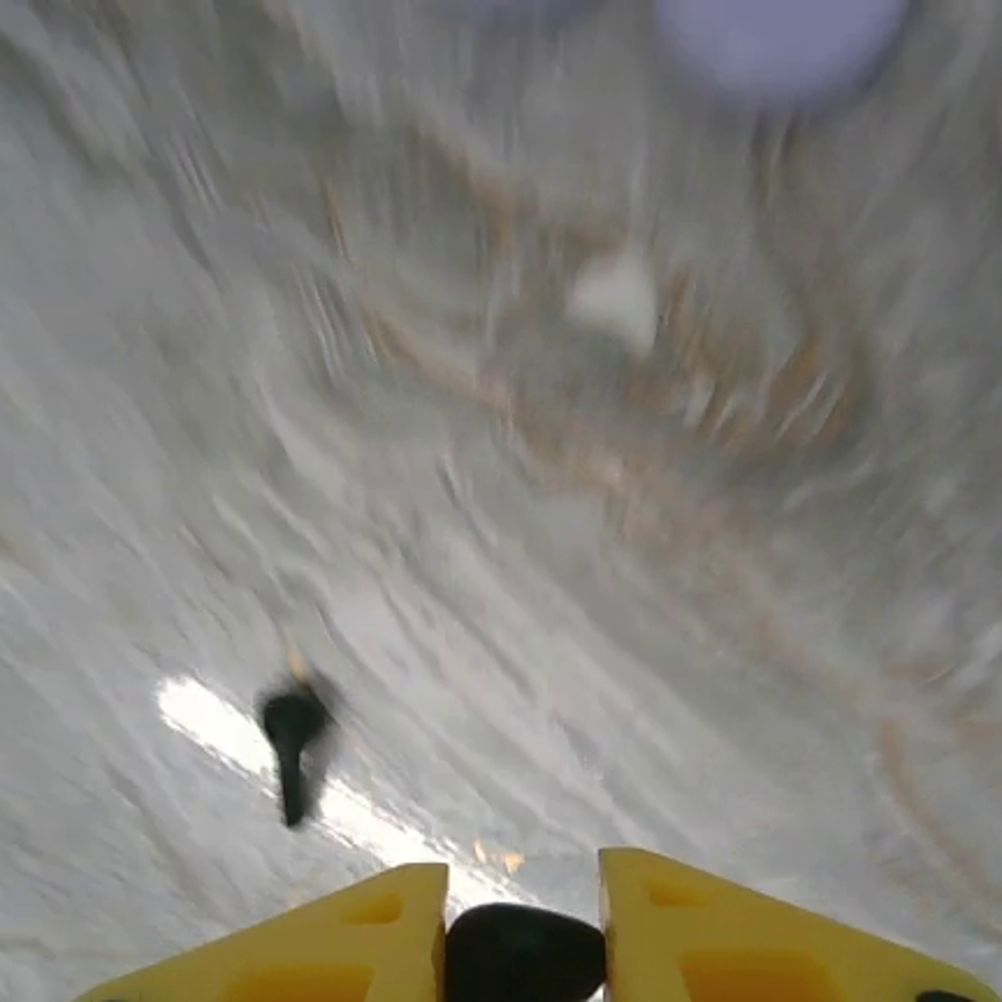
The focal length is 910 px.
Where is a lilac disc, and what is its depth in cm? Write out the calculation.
Position in the image: (771, 56)
Opposite edges: (673, 55), (882, 55)
Size in pixels = 882 - 673 = 209 px
Physical size ≈ 3.9 cm
Distance = focal length * physical size / size in pixels = 910 * 3.9 / 209 = 17.0 cm
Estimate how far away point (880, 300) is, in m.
0.18
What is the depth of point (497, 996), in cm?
8.8
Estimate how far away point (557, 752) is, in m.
0.20
